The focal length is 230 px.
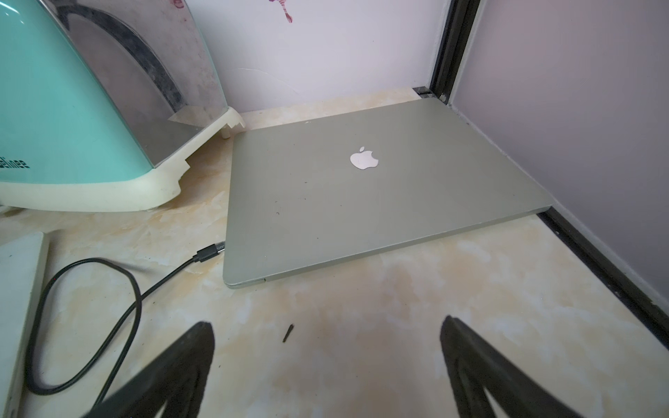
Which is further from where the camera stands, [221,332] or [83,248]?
[83,248]

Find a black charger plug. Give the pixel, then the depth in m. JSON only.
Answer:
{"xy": [209, 250], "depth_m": 0.224}

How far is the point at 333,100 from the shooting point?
0.429 m

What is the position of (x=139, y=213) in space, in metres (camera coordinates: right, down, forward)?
(-0.213, 0.010, 0.265)

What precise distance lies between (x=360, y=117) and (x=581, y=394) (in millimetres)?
344

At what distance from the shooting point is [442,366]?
0.160 metres

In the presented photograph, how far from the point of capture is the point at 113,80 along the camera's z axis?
0.601ft

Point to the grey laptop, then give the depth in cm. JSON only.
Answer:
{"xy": [361, 196], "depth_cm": 25.7}

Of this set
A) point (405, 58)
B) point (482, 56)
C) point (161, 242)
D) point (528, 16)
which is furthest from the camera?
point (405, 58)

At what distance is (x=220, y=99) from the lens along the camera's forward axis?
30.3 cm

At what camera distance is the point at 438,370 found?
15.8cm

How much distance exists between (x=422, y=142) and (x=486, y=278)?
0.182 metres

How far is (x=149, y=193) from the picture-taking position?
212mm

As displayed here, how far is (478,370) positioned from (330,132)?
1.022 ft

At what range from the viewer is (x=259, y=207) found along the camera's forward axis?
253mm

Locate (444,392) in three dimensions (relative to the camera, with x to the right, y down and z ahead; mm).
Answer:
(75, 113, 151)

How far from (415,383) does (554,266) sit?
156mm

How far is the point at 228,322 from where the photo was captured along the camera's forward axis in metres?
0.185

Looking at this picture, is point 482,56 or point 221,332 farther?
point 482,56
